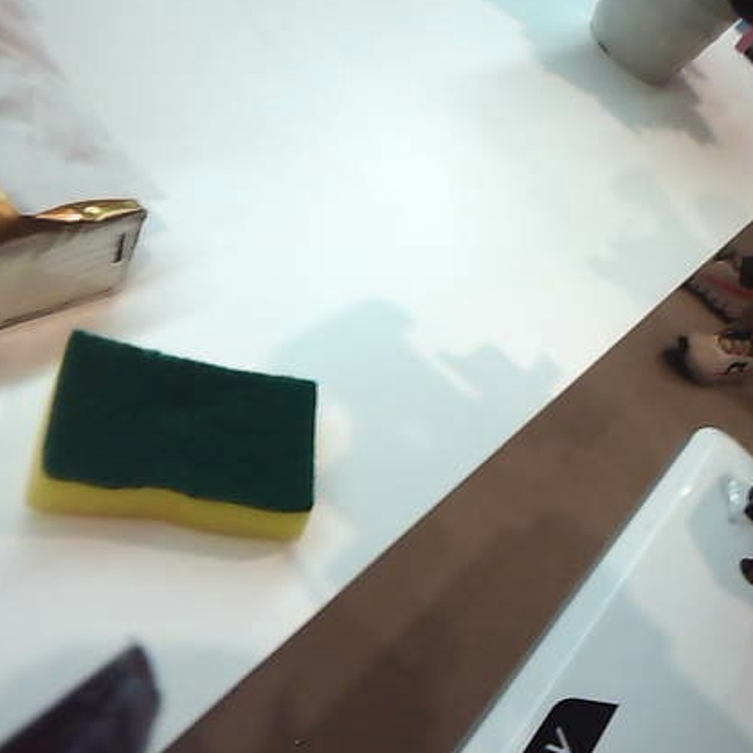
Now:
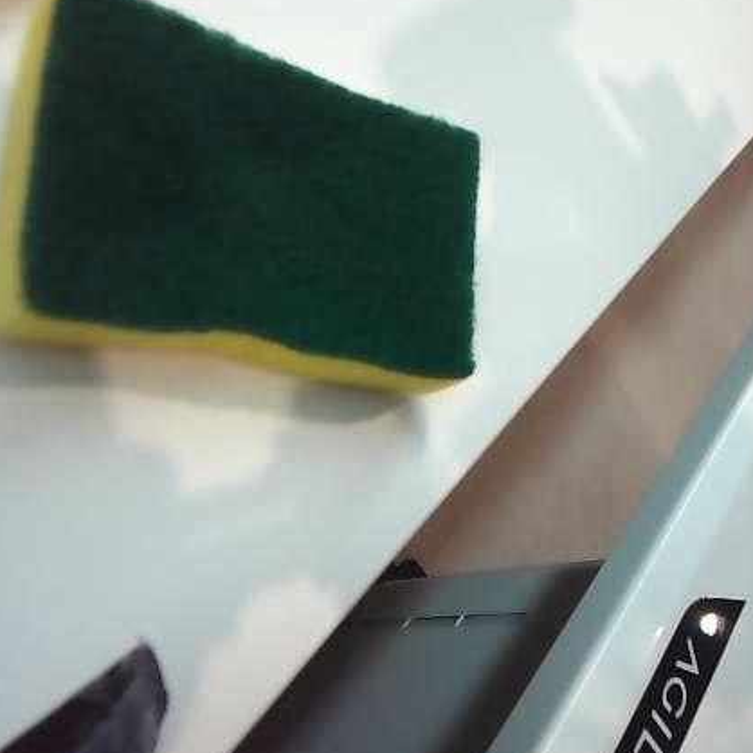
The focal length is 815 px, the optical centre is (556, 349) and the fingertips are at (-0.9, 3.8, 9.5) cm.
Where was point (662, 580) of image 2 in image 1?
[529, 685]
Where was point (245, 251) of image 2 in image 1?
[165, 449]
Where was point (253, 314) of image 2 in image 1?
[168, 478]
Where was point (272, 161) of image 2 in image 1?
[183, 406]
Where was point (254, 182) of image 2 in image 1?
[171, 417]
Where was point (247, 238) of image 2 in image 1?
[166, 444]
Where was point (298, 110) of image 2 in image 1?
[198, 381]
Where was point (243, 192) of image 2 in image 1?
[164, 422]
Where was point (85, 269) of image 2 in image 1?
[74, 457]
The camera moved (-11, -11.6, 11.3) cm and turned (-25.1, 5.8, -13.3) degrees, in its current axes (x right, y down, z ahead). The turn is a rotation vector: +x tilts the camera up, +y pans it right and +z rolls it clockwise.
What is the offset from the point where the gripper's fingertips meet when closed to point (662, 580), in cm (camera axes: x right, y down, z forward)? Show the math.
Same point in image 1: (529, 685)
Lens distortion: small
Corrected for the turn = (529, 685) rotated by (25.1, -5.8, 13.3) degrees = (418, 292)
Parallax in y = 292 − 580 = -288 px
Pixels from centre = 292 − 349 = -57 px
Depth = (focal length × move down − pixels from centre × move ahead) / parallax = (815 × (-11.6) − (-57) × 11.3) / (-288) = (-9454 − (-644.1)) / (-288) = -8809.9 / (-288) = 30.6 cm
Right of the camera = (x − centre x) × depth / focal length = (662 − 556) × 30.6 / 815 = 4.0 cm
Down from the camera = (y − centre y) × depth / focal length = (580 − 349) × 30.6 / 815 = 8.7 cm
From the fingertips = (right, down, depth) − fingertips = (4.0, 8.7, 30.6) − (-0.9, 3.8, 9.5) = (4.9, 4.9, 21.1) cm
Between the fingers? no
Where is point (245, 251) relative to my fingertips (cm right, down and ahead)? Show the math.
Same point in image 1: (165, 449)
Lens distortion: small
Corrected for the turn = (165, 449) rotated by (25.1, -5.8, 13.3) degrees = (55, -39)
Parallax in y = -39 − 251 = -290 px
Pixels from centre = -39 − 349 = -388 px
Depth = (focal length × move down − pixels from centre × move ahead) / parallax = (815 × (-11.6) − (-388) × 11.3) / (-290) = (-9454 − (-4384.4)) / (-290) = -5069.6 / (-290) = 17.5 cm
Right of the camera = (x − centre x) × depth / focal length = (245 − 556) × 17.5 / 815 = -6.7 cm
Down from the camera = (y − centre y) × depth / focal length = (251 − 349) × 17.5 / 815 = -2.1 cm
From the fingertips = (right, down, depth) − fingertips = (-6.7, -2.1, 17.5) − (-0.9, 3.8, 9.5) = (-5.8, -5.9, 8.0) cm
Between the fingers? no
